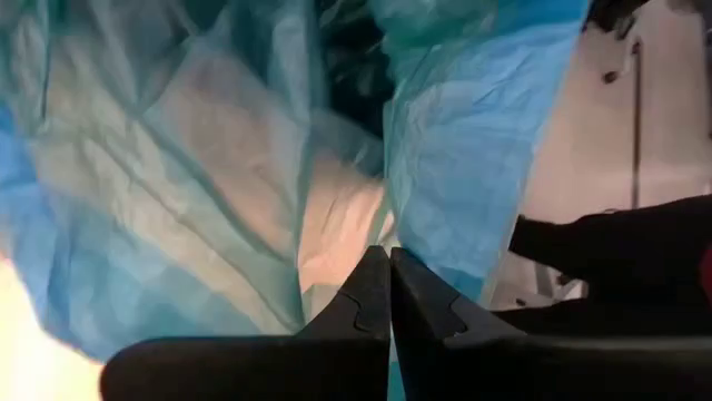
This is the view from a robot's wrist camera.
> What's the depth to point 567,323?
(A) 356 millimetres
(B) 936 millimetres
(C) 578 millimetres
B
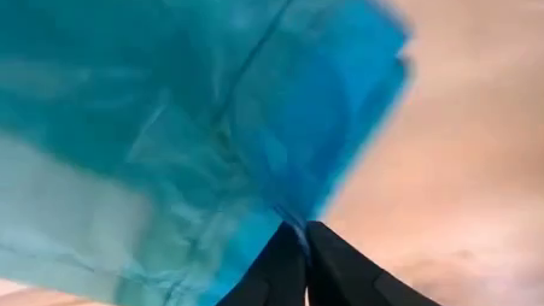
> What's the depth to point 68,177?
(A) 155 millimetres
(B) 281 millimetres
A
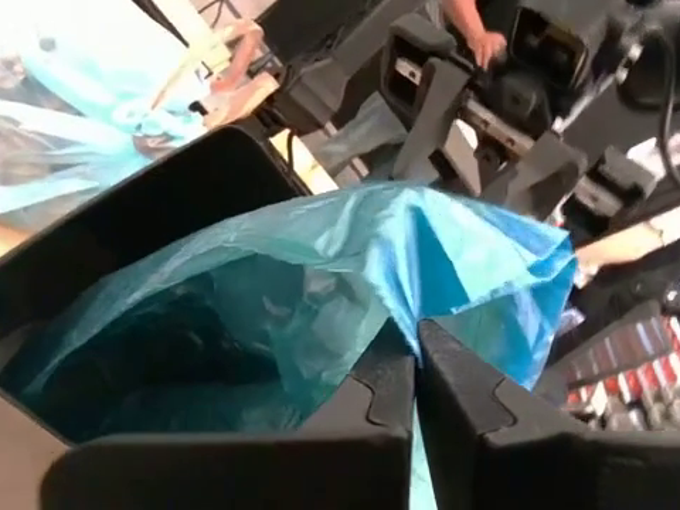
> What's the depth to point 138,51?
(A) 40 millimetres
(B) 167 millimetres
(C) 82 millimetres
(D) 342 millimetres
D
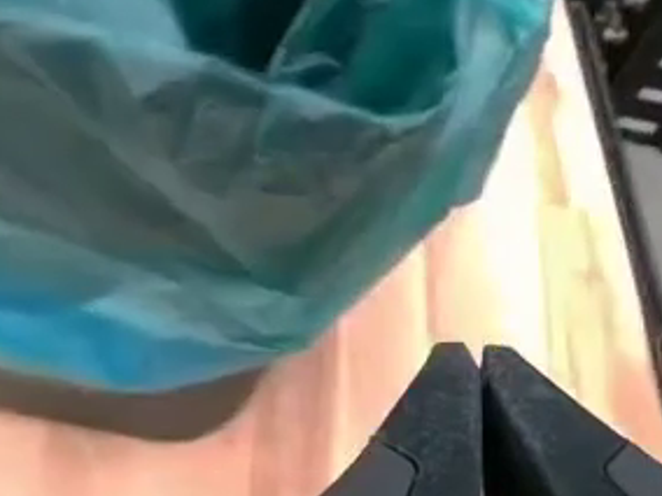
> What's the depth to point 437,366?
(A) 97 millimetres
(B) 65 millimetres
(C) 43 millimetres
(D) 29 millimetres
A
